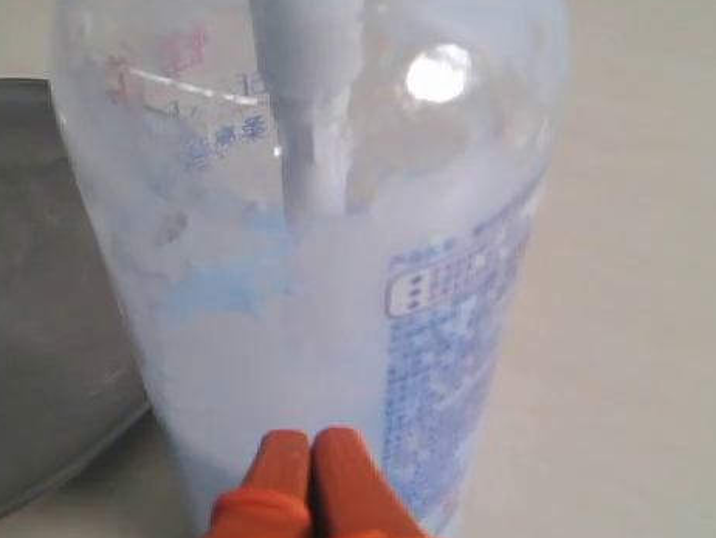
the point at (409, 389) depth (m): 0.14
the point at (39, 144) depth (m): 0.37
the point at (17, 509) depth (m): 0.23
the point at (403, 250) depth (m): 0.12
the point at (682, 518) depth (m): 0.25
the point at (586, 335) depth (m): 0.29
